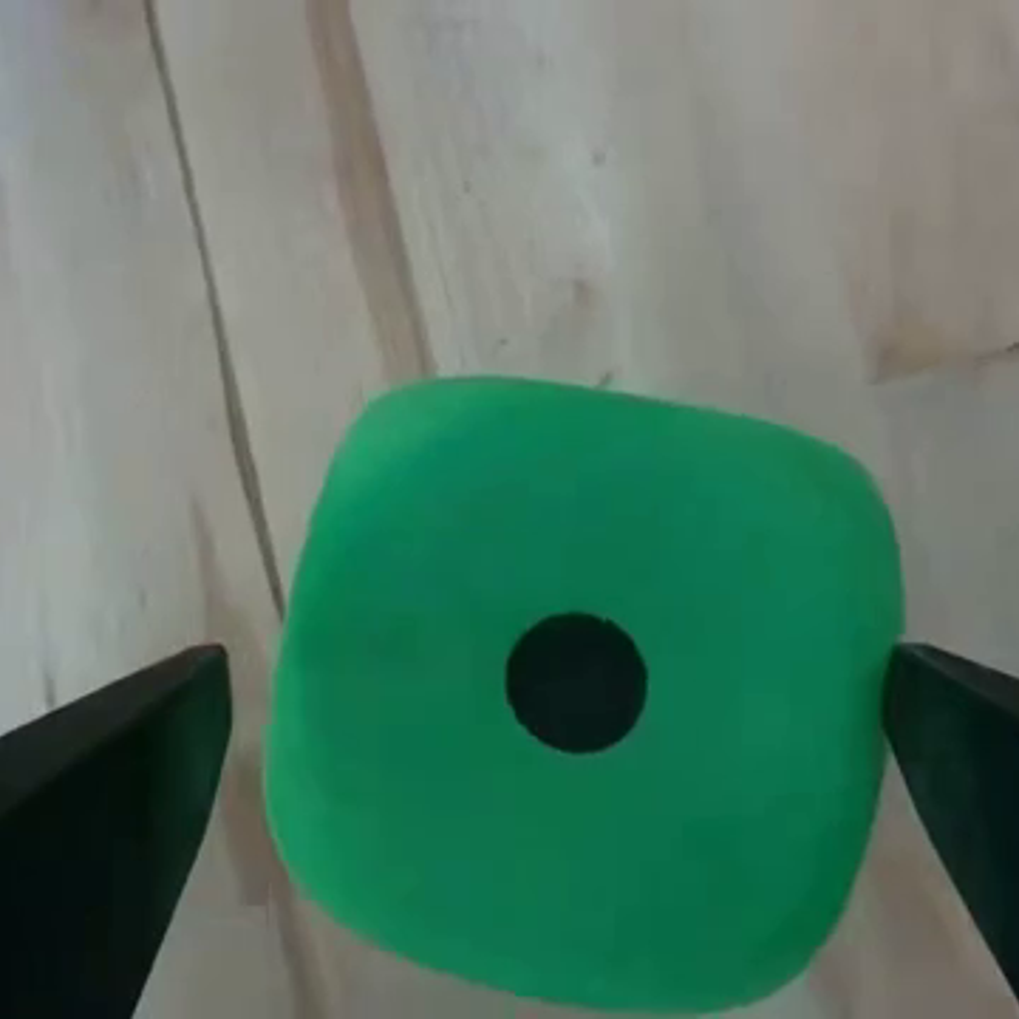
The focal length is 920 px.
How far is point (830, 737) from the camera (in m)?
0.11
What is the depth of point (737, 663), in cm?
10.8
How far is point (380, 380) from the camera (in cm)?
19.7
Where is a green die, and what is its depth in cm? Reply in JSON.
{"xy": [598, 607], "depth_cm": 11.0}
